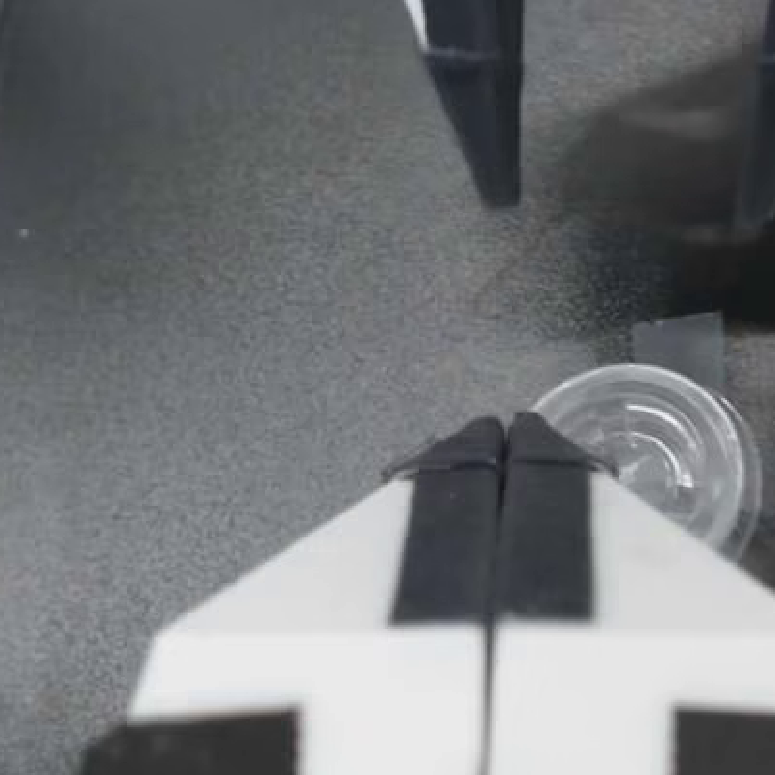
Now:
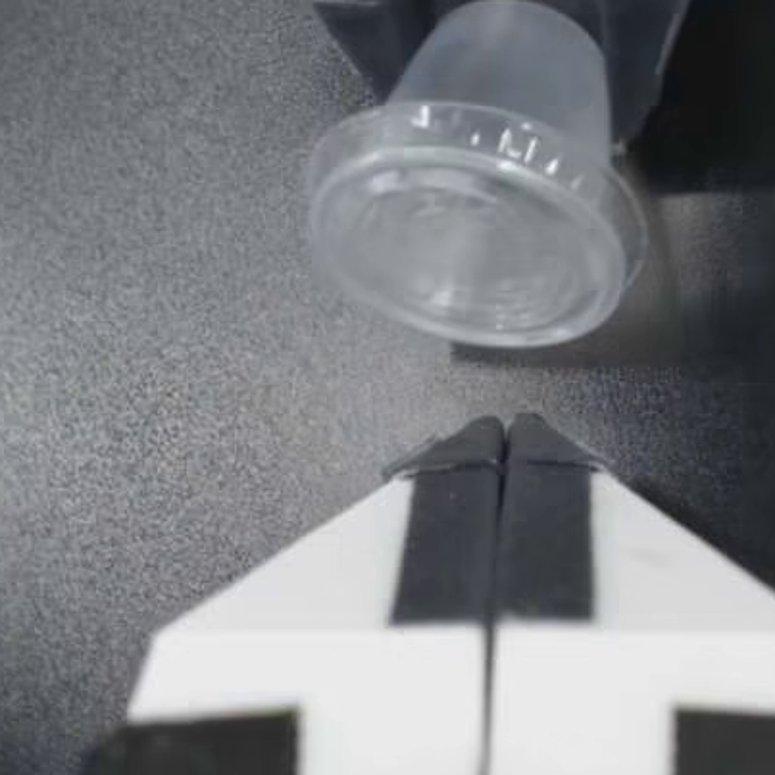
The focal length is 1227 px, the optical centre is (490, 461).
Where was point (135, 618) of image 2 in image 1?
out of view
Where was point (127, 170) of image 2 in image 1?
[310, 426]
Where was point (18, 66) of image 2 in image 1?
[228, 336]
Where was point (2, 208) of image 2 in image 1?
[203, 446]
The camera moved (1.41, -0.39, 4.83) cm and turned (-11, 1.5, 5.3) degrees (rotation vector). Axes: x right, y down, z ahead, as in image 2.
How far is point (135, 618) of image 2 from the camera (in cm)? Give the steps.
Same point in image 1: out of view, so can't triangulate
Estimated depth ≈ 19.5 cm
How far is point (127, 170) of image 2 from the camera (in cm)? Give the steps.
Same point in image 1: (310, 426)
Lens distortion: small
Without the rotation = (310, 426) rotated by (11, -1.5, -5.3) degrees = (259, 205)
Shift in x = 259 - 127 = 132 px
Pixels from centre = 259 - 490 = -231 px
Depth = (focal length · move right - pixels from centre · move ahead) / shift = (1227 · 1.41 - (-231) · 4.83) / 132 = (1730.07 - (-1115.73)) / 132 = 2845.8 / 132 = 21.6 cm
